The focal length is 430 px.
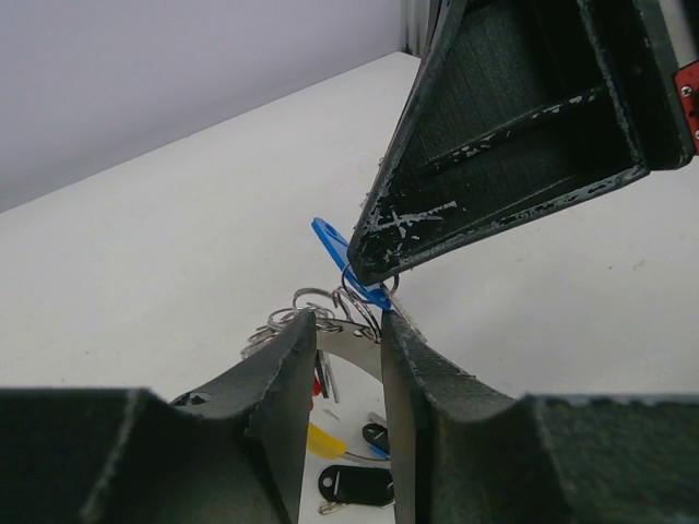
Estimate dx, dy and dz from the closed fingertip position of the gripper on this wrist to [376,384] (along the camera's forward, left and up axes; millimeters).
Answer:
(165, -19, -69)

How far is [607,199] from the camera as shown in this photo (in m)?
0.43

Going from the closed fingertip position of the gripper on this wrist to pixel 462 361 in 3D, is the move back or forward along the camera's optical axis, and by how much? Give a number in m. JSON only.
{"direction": "forward", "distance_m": 0.172}

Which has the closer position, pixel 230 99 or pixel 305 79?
pixel 230 99

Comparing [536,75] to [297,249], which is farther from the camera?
[297,249]

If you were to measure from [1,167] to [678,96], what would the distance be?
0.65 metres

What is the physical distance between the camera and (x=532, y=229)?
0.41m

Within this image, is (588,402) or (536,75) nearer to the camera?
(588,402)

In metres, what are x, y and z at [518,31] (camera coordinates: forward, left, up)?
(0.111, -0.044, 0.061)

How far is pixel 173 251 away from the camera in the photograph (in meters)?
0.44

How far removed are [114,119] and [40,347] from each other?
13.06 inches

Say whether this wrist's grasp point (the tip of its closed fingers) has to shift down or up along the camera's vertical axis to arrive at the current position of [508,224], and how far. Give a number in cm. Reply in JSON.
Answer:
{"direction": "up", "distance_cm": 3.0}

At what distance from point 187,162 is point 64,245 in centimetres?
17.6

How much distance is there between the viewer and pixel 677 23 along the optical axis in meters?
0.09

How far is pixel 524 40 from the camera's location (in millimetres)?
111

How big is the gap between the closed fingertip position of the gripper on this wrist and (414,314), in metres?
0.21

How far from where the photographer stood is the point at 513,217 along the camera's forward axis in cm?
12.1

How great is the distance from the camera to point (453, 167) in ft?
0.40

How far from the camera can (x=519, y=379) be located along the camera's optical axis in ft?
1.01

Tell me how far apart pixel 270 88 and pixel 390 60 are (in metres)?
0.21

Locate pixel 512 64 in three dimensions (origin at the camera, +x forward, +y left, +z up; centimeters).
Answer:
(11.3, -4.3, 5.3)

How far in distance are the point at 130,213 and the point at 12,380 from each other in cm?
21.1

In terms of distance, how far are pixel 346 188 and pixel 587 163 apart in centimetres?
37.8

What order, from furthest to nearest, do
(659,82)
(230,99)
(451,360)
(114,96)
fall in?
1. (230,99)
2. (114,96)
3. (451,360)
4. (659,82)

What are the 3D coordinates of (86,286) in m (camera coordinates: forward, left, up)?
(0.412, 0.256, -0.020)

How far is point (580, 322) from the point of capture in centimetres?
33.5

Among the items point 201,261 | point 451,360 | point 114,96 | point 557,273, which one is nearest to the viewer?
point 451,360
